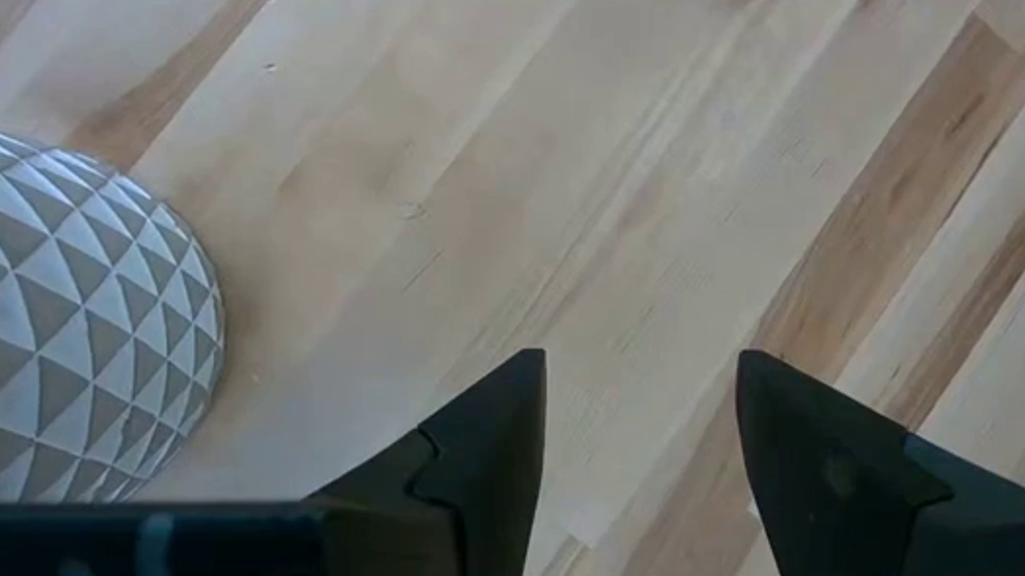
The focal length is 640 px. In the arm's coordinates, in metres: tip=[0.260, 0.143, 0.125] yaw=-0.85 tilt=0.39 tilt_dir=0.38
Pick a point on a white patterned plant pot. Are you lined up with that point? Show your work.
White patterned plant pot: pixel (91, 288)
Going straight down, the gripper lands at: (572, 326)
Error right in the picture ~ -0.124 m
Error up in the picture ~ 0.016 m
Picture right, in the arm's axes = (cos(yaw), sin(yaw)) = (cos(-0.85), sin(-0.85)) = (0.660, -0.751)
Picture up, in the arm's axes = (-sin(yaw), cos(yaw)) = (0.751, 0.660)
Move = error right * picture right + error up * picture up = -0.124 * (0.660, -0.751) + 0.016 * (0.751, 0.660) = (-0.070, 0.104) m
New position = tip + move = (0.260, 0.143) + (-0.070, 0.104) = (0.190, 0.247) m
Distance to move = sqrt((-0.070)**2 + 0.104**2) = 0.125 m
Lined up (within 0.02 m)? 0.125 >= 0.02, so no
